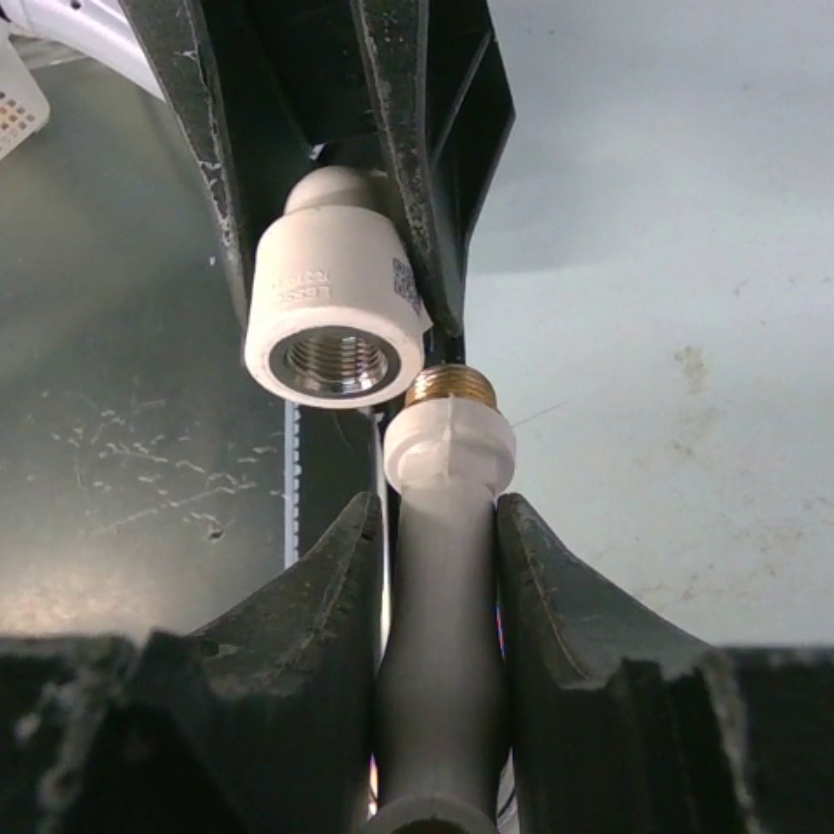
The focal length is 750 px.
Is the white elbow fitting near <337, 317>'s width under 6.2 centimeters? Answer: yes
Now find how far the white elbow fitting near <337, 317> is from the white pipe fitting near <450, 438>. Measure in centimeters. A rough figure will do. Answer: 3
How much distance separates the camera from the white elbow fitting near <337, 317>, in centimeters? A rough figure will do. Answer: 14
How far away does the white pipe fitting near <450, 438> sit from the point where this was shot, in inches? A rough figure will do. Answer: 6
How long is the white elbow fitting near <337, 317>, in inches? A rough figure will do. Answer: 2
